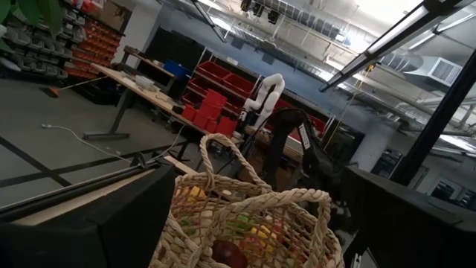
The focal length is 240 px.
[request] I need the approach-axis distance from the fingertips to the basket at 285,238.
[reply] 10.3in
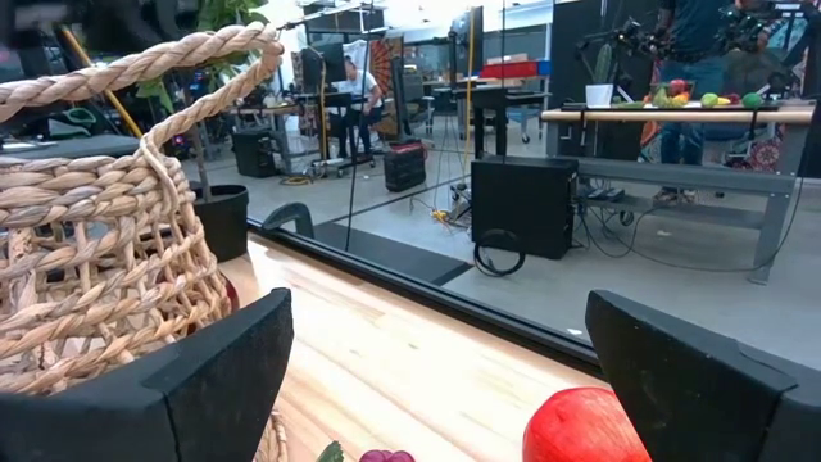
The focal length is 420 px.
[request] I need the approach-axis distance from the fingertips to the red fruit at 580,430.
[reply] 2.9in
